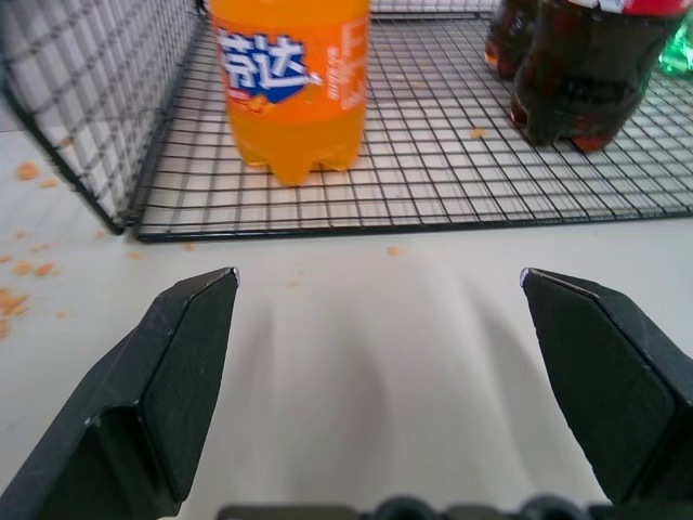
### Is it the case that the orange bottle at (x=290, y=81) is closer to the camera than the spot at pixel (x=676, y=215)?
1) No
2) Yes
2)

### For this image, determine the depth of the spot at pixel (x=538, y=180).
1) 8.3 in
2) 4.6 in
1)

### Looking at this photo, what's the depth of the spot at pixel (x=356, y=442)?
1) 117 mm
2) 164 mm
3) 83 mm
1)

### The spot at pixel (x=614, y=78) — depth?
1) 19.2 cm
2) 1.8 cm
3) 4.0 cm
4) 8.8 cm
1)

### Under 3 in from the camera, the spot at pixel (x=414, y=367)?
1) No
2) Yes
1)

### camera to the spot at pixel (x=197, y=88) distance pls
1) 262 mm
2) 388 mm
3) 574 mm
1)

